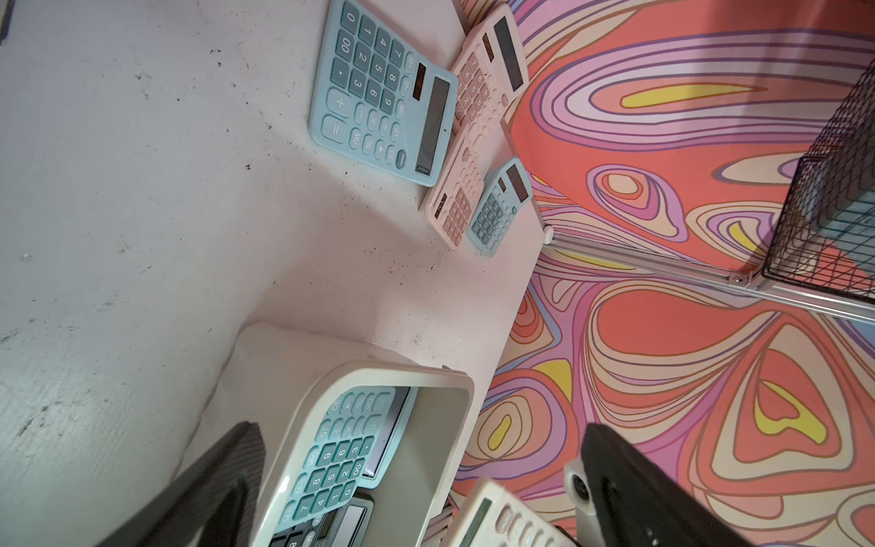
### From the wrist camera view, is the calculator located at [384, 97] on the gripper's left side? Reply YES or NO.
YES.

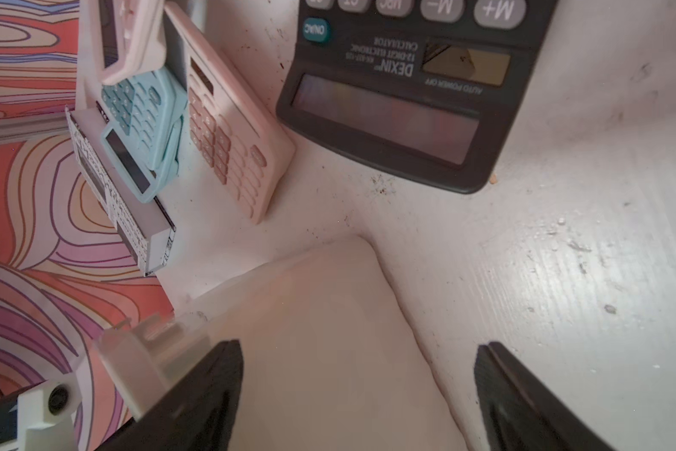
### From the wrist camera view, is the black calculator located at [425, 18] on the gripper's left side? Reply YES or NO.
NO.

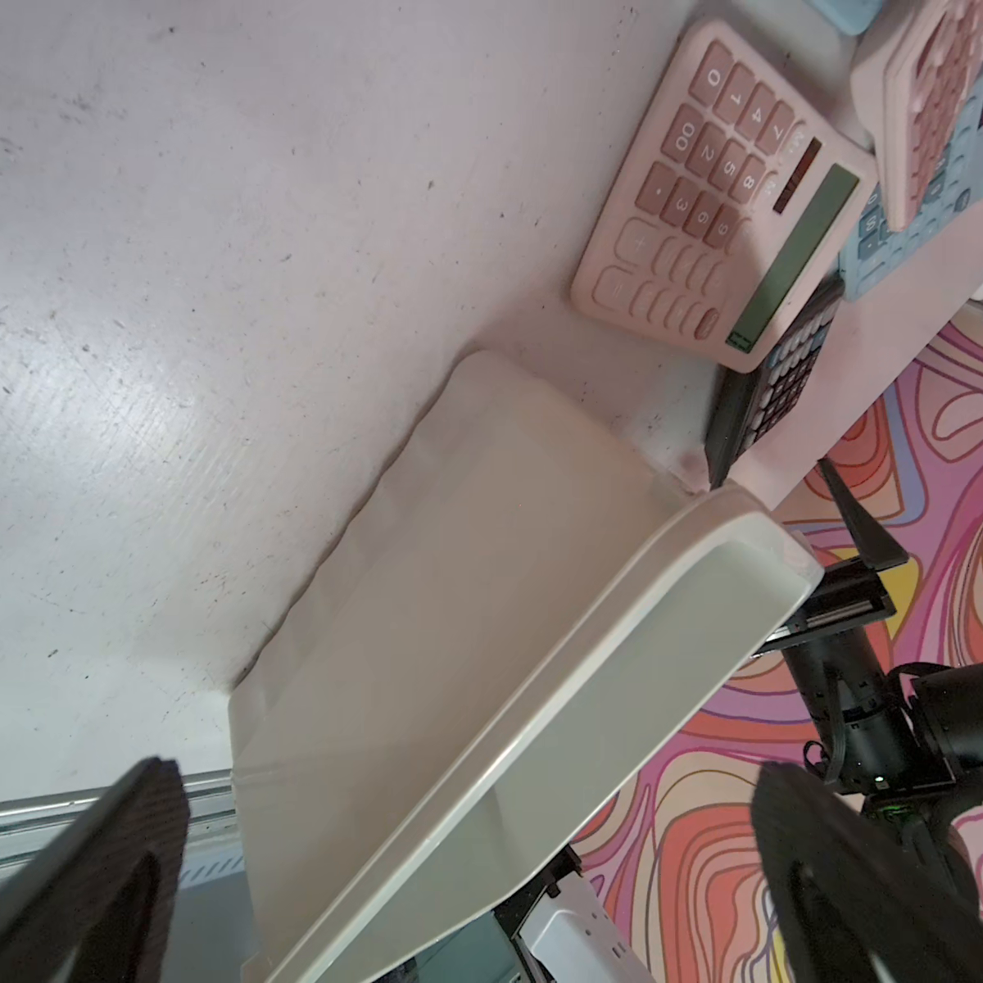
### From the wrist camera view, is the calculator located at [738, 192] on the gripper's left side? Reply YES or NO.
NO.

